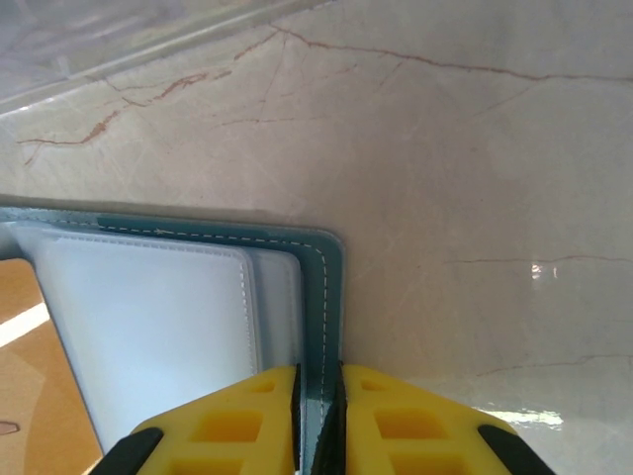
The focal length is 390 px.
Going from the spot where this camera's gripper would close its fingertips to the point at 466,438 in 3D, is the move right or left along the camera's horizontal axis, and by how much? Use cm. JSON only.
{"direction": "right", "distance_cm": 2.2}

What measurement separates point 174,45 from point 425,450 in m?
0.083

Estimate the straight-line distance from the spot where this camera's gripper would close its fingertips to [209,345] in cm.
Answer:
2.9

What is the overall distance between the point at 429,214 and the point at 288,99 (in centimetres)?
3.5

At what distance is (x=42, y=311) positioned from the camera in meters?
0.105

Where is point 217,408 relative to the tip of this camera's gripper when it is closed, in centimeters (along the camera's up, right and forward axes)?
(0.4, -1.9, -2.3)

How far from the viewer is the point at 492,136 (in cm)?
6.8

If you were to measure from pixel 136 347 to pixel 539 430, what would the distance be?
102mm

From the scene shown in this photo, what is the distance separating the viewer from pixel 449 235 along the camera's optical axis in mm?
76

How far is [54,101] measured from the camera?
8.5 centimetres

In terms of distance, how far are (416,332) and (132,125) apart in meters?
0.077

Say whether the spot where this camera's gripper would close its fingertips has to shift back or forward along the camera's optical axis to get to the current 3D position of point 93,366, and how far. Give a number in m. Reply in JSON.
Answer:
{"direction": "forward", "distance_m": 0.019}

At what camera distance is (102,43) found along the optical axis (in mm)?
77

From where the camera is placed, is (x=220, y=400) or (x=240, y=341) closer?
(x=220, y=400)

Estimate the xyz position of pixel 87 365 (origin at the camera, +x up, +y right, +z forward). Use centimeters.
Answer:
(-3.7, -6.5, 11.2)

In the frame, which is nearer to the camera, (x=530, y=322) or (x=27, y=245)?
(x=530, y=322)

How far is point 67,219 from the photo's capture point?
0.315 ft

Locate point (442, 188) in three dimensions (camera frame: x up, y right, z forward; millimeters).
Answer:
(10, 25, 73)

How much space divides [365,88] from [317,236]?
0.031m

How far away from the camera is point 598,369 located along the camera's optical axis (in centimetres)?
8.0

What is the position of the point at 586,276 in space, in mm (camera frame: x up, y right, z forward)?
(-7, 52, 74)

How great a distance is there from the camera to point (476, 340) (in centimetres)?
8.4

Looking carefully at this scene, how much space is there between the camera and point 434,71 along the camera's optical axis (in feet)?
0.217

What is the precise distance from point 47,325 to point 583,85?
134 millimetres
